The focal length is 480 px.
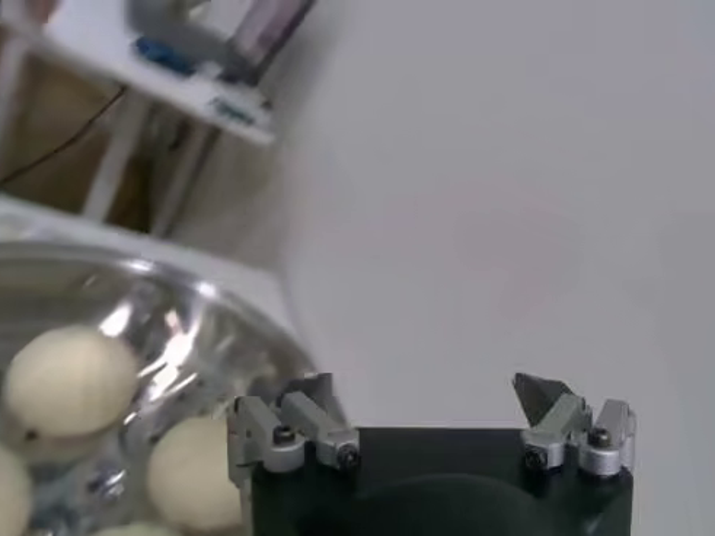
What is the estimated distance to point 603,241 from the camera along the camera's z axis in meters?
0.43

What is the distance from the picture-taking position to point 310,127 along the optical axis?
1.11 meters

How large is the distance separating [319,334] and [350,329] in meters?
0.05

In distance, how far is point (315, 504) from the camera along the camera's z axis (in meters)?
0.13

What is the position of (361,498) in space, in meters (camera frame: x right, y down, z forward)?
(0.001, 0.063, 0.132)

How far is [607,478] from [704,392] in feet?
0.84

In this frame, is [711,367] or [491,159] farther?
[491,159]

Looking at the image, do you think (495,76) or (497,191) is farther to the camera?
(495,76)

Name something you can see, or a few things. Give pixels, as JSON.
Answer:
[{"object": "steamer", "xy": [152, 312]}, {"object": "baozi", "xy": [70, 379]}]

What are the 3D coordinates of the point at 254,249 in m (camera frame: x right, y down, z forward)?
(-0.246, -0.044, 1.197)

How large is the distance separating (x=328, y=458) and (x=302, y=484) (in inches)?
0.42

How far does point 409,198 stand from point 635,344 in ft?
1.33

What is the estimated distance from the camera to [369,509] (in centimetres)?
12.8

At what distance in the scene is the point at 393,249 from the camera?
72.0cm

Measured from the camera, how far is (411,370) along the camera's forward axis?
61.5cm

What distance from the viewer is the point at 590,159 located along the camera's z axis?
464 mm

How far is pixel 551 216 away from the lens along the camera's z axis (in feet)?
1.60

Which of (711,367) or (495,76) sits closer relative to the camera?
(711,367)
